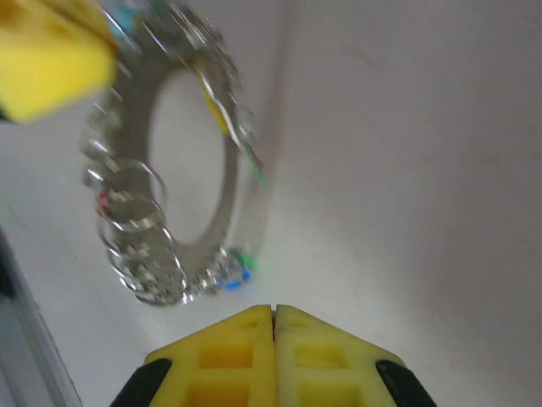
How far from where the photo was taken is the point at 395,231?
10.96 inches

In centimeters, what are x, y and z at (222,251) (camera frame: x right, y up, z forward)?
(-4.3, -4.3, 30.2)

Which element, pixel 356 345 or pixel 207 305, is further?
pixel 207 305

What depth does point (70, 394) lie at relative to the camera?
28.2cm

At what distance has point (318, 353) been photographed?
0.072m

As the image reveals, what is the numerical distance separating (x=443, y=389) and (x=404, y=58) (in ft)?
0.994

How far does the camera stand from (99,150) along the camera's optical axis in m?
0.113

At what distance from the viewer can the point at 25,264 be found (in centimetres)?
33.8

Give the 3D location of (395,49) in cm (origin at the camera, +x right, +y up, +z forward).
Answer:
(13.3, 16.3, 34.9)

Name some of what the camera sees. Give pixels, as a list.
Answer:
- keyring (127, 246)

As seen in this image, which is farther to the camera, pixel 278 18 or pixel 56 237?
pixel 278 18

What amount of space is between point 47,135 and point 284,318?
0.436 m

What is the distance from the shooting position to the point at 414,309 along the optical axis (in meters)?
0.254

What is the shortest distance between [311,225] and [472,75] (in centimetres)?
21.6

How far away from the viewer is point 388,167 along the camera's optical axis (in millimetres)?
301

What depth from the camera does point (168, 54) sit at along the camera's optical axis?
13.4cm

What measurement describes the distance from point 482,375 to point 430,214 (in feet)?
0.397

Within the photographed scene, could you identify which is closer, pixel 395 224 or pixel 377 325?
pixel 377 325
